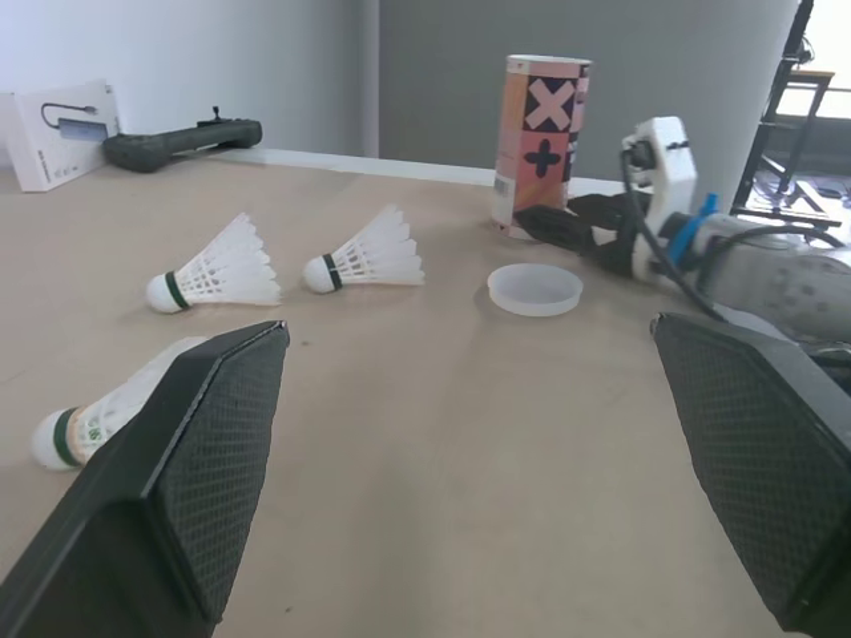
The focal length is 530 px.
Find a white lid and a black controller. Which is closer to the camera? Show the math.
White lid: at (524, 289), depth ≈ 37.1 cm
Black controller: at (142, 153), depth ≈ 59.4 cm
Comparison: 37.1 < 59.4
Closer to the camera: white lid
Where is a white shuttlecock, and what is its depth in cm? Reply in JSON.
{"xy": [232, 271], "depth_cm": 32.2}
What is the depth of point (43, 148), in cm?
53.9
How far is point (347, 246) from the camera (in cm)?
35.2
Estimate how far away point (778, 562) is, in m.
0.07
